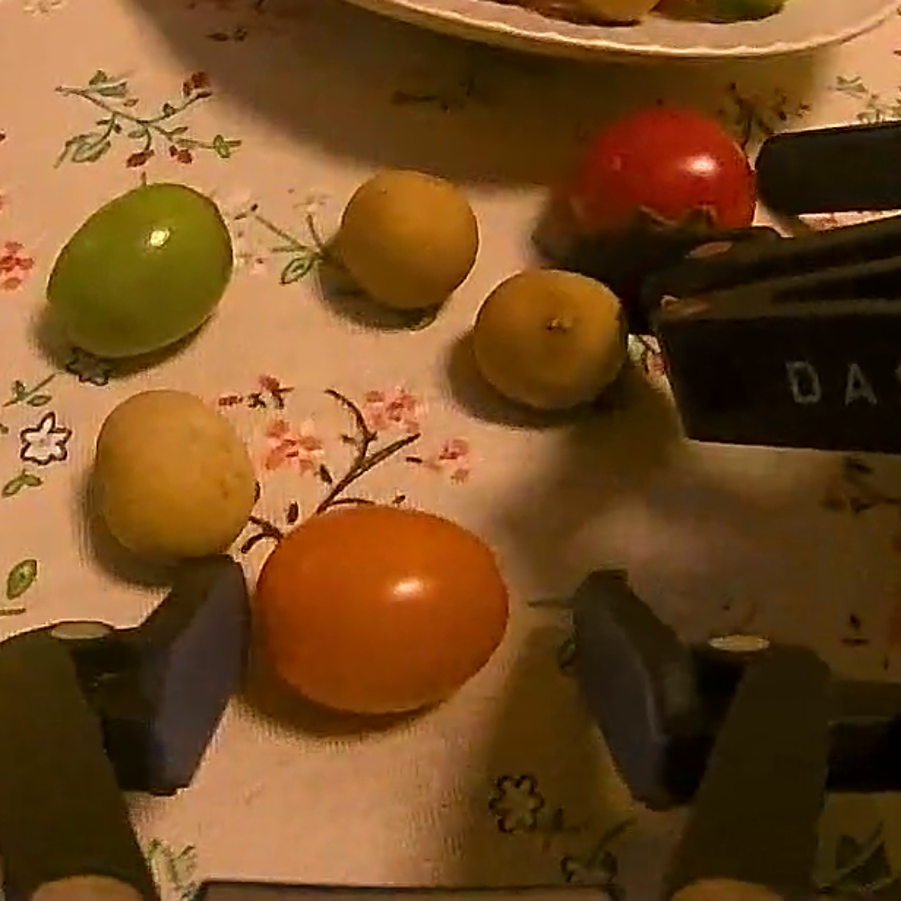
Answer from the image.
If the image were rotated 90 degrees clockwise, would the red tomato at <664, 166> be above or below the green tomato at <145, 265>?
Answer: below
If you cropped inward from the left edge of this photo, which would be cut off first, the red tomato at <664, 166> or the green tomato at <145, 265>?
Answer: the green tomato
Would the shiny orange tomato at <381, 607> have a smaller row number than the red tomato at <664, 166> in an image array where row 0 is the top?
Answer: no
